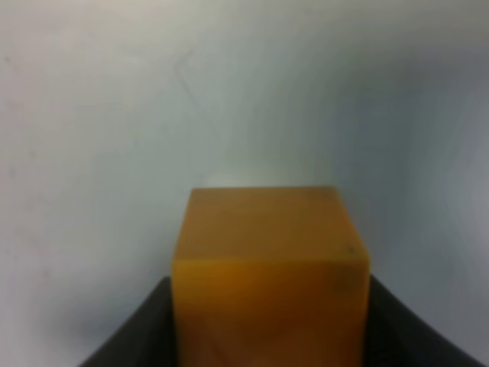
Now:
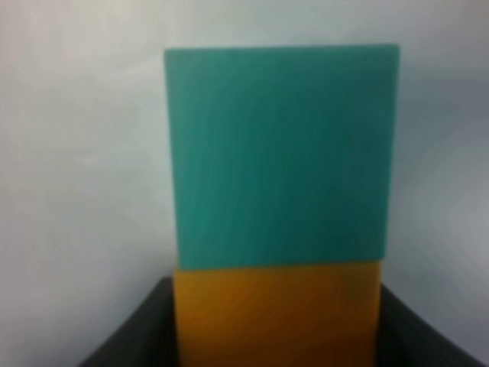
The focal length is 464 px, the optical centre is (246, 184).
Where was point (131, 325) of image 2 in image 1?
on the gripper
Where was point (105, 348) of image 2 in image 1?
on the gripper
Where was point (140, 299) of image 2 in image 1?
on the gripper
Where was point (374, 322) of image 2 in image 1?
on the gripper
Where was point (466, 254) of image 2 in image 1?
out of view
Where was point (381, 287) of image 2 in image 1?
on the gripper
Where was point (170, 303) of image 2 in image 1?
on the gripper
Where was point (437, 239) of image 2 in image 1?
out of view
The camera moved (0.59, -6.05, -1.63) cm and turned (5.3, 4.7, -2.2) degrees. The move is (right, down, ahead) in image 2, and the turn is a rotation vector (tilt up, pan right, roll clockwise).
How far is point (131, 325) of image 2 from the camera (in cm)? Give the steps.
In image 1: it moves with the camera, so can't triangulate
Estimated depth ≈ 9.8 cm
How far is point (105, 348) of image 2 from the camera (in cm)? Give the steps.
In image 1: it moves with the camera, so can't triangulate
Estimated depth ≈ 8.6 cm
